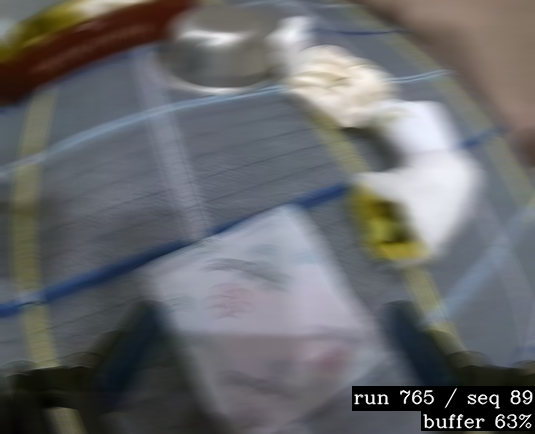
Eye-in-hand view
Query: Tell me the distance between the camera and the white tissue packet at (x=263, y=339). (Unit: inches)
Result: About 4.5 inches
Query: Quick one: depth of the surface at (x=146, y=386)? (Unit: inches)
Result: About 3.7 inches
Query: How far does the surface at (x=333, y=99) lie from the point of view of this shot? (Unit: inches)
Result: About 6.8 inches
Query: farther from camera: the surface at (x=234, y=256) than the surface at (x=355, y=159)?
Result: No
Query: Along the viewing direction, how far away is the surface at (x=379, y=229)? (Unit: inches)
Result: About 5.2 inches
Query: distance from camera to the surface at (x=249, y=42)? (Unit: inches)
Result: About 6.6 inches
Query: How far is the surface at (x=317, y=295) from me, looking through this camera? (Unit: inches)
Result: About 5.1 inches
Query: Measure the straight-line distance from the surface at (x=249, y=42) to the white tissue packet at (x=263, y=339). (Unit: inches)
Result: About 7.8 inches
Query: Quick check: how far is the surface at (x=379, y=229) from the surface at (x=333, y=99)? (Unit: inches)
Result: About 3.9 inches
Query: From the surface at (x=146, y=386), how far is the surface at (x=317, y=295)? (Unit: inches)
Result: About 3.8 inches
